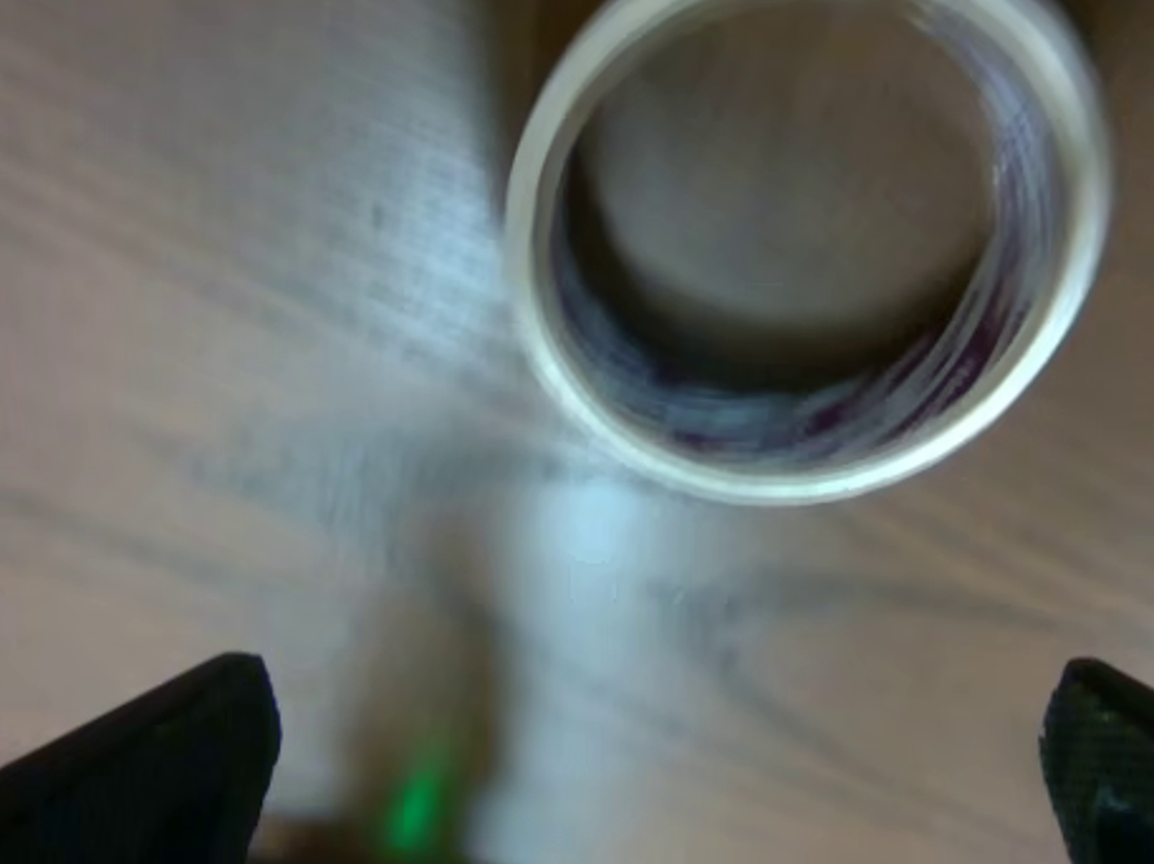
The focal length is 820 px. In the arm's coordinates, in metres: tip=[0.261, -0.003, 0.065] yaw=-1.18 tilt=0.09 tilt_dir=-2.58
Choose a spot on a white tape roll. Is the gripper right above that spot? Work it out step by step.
White tape roll: pixel (743, 448)
Spot straight below the gripper: (643, 443)
Error right in the image ≈ 0.019 m
Error up in the image ≈ -0.004 m
Image right, in the arm's axes = (cos(yaw), sin(yaw)) = (cos(-1.18), sin(-1.18)) = (0.381, -0.925)
Image up, in the arm's axes = (-sin(yaw), cos(yaw)) = (0.925, 0.381)
Move = error right × image right + error up × image up = 0.019 × (0.381, -0.925) + (-0.004) × (0.925, 0.381) = (0.004, -0.019) m
New position = tip + move = (0.261, -0.003) + (0.004, -0.019) = (0.265, -0.022) m
Distance to move = √(0.004² + (-0.019)²) = 0.019 m
Lined up (within 0.02 m)? 0.019 < 0.02, so yes
